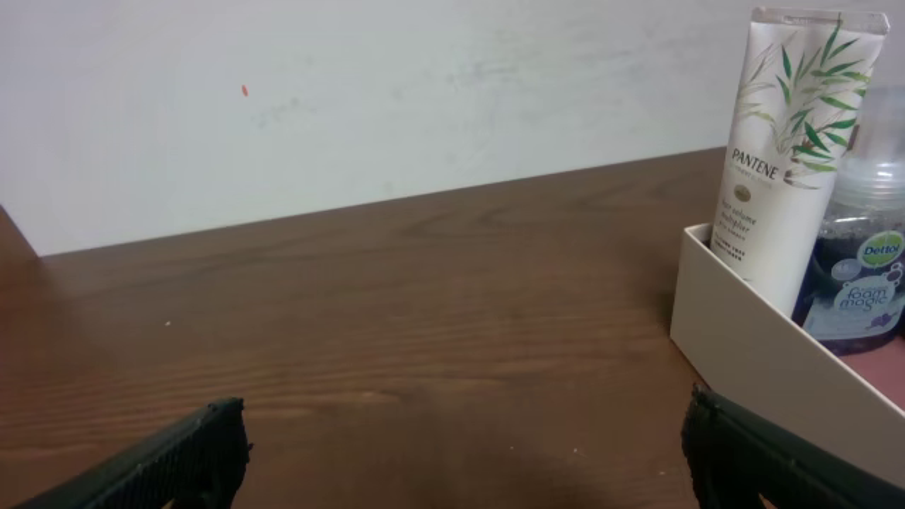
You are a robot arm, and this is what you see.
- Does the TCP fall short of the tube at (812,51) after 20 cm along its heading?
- No.
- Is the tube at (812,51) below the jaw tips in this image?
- No.
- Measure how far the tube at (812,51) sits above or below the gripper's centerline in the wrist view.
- Up: 6.5 cm.
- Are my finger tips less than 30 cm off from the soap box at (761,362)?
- Yes.
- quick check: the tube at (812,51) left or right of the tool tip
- Right.
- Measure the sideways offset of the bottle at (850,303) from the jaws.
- Right: 23.9 cm.
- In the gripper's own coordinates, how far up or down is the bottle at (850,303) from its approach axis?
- Down: 7.4 cm.
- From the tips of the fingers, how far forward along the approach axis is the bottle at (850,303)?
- 16.4 cm.
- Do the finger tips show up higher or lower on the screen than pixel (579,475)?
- Higher.
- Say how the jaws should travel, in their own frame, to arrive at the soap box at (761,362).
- Right: 15.5 cm, down: 7.8 cm, forward: 11.4 cm.
